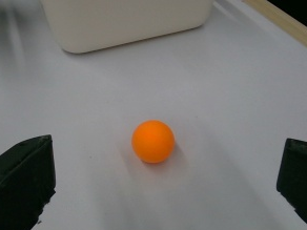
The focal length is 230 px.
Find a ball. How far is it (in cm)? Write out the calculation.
Pixel: (154, 141)
Edges: (131, 142), (175, 142)
Span in pixels = 175 - 131 = 44 px
Actual span ~ 3.9 cm
Depth = focal length * actual span / span in pixels = 230 * 3.9 / 44 = 20.4 cm
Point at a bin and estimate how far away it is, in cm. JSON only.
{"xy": [125, 20], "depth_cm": 29.3}
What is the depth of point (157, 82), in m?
0.286
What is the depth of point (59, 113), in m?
0.254
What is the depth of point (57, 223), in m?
0.187
